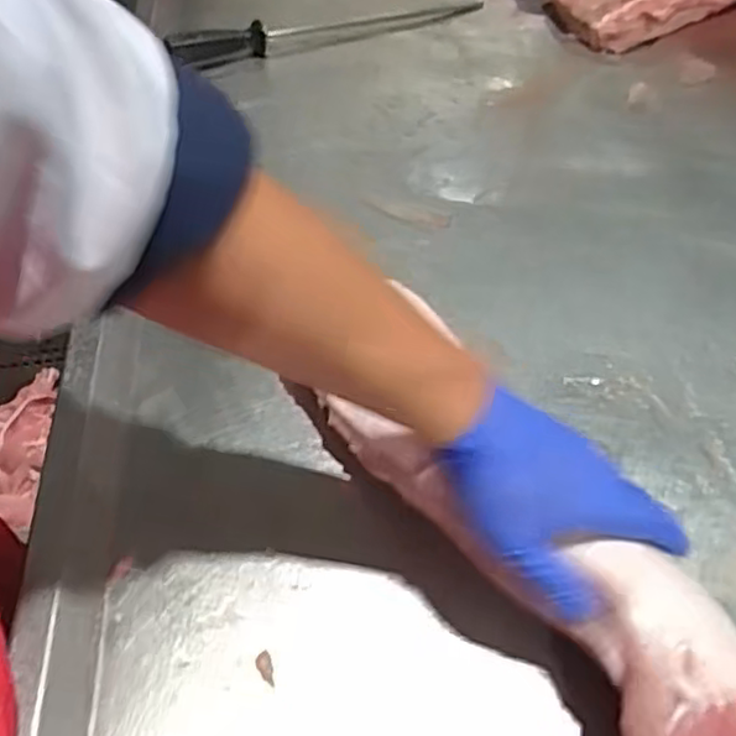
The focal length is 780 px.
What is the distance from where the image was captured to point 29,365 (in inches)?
45.34

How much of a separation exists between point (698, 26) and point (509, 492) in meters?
0.829

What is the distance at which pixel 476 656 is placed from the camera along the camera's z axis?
0.490 meters

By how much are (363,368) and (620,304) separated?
0.370 m

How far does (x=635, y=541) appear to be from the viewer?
0.446 m

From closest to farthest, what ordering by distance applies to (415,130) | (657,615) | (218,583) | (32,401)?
(657,615), (218,583), (415,130), (32,401)

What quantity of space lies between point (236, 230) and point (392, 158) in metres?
0.502

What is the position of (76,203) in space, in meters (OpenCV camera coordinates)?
(-0.111, -0.062, 0.289)

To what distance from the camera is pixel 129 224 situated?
0.989ft

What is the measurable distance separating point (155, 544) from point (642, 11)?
2.715ft

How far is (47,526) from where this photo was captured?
0.509m

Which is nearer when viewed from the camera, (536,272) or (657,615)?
(657,615)

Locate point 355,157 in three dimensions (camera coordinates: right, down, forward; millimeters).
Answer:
(-14, -219, 809)

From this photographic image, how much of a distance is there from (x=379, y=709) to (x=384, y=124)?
1.978 ft

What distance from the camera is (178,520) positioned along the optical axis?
21.03 inches

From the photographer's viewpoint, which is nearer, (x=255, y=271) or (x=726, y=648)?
(x=255, y=271)

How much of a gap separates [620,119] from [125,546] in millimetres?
671

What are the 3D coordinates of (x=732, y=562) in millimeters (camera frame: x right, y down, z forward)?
(238, 127, 532)

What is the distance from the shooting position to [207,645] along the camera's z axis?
1.594ft

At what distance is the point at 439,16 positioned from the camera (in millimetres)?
998

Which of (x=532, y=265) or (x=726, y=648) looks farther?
(x=532, y=265)

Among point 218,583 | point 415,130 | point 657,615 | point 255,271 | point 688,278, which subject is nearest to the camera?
point 255,271

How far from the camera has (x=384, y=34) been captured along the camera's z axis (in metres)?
0.962
